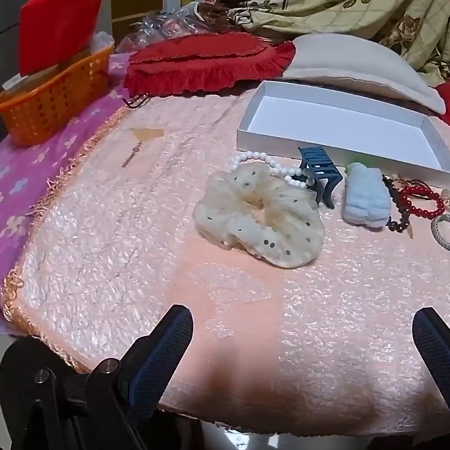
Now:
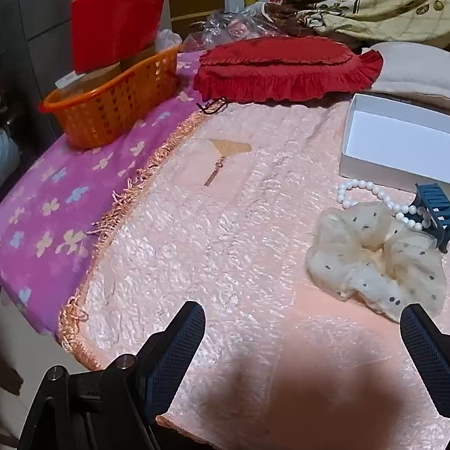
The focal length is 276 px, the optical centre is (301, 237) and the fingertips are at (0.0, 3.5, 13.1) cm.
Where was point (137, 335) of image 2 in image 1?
[61, 291]
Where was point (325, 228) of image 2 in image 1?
[212, 188]
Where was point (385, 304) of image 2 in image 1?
[261, 247]
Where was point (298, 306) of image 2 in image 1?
[188, 255]
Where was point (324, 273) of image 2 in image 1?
[207, 224]
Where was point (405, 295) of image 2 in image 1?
[281, 239]
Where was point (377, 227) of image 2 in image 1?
[257, 184]
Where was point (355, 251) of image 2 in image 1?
[237, 205]
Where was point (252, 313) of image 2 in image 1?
[149, 263]
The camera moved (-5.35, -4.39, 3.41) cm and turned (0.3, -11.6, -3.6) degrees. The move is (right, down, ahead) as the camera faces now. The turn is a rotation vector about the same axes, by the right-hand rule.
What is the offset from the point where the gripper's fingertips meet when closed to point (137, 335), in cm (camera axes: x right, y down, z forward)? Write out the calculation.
In image 1: (61, 291)
Lens distortion: too large to triangulate
Estimated depth: about 19.6 cm
Right of the camera: about -14.2 cm
Down from the camera: about 8.5 cm
From the fingertips = (right, down, depth) - fingertips = (-14.2, 8.5, 19.6) - (0.0, 3.5, 13.1) = (-14.2, 5.0, 6.5) cm
Between the fingers? no
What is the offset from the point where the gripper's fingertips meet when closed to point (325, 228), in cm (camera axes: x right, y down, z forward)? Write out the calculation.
In image 1: (212, 188)
Lens distortion: too large to triangulate
Estimated depth: about 24.0 cm
Right of the camera = (x - centre x) * depth / focal length = (325 - 301) * 24.0 / 276 = 2.1 cm
Down from the camera = (y - centre y) * depth / focal length = (228 - 237) * 24.0 / 276 = -0.8 cm
From the fingertips = (right, down, depth) - fingertips = (2.1, -0.8, 24.0) - (0.0, 3.5, 13.1) = (2.1, -4.3, 10.9) cm
Between the fingers? no
